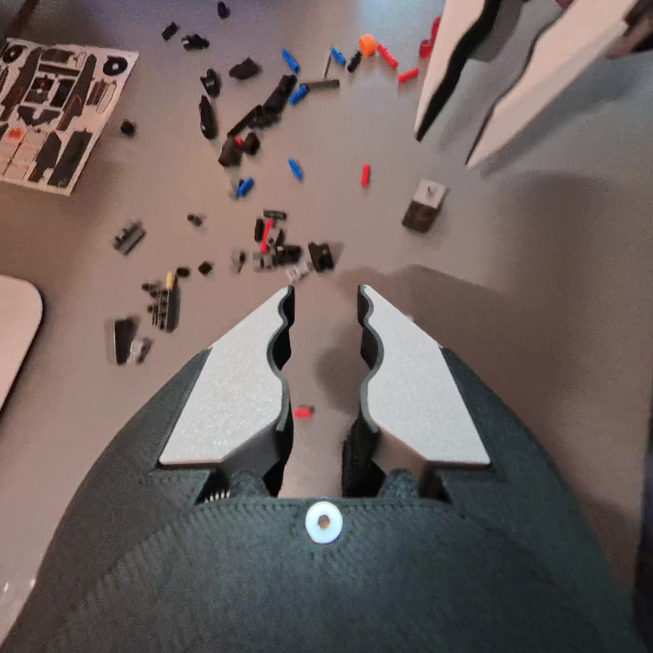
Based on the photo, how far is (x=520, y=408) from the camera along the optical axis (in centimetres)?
16.7

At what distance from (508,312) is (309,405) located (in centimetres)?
13.4

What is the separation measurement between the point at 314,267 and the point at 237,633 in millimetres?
179

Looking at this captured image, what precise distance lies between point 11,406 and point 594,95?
0.462 meters

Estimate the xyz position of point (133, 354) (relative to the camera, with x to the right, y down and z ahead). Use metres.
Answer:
(-0.132, 0.019, 0.200)

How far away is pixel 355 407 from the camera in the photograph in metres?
0.180

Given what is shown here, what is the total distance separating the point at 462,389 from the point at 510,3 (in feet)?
0.633

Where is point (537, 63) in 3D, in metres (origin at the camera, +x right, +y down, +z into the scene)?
(0.087, -0.109, 0.119)

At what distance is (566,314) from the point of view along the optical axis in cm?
17.3

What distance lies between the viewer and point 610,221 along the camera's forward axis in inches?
7.05

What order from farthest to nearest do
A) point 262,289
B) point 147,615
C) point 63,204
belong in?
1. point 63,204
2. point 262,289
3. point 147,615

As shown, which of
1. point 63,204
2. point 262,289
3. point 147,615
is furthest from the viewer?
point 63,204

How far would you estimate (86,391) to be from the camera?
0.678 ft

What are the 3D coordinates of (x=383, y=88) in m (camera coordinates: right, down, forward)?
(0.044, -0.183, 0.221)

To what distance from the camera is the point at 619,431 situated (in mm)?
158

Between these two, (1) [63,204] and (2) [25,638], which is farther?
(1) [63,204]

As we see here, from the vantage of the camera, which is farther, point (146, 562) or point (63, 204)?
point (63, 204)

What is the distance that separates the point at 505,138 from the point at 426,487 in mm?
159

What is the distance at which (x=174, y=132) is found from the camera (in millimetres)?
241

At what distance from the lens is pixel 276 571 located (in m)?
0.045

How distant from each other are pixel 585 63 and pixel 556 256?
98mm

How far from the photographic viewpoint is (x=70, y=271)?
22.8 cm

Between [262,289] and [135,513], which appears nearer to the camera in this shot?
[135,513]
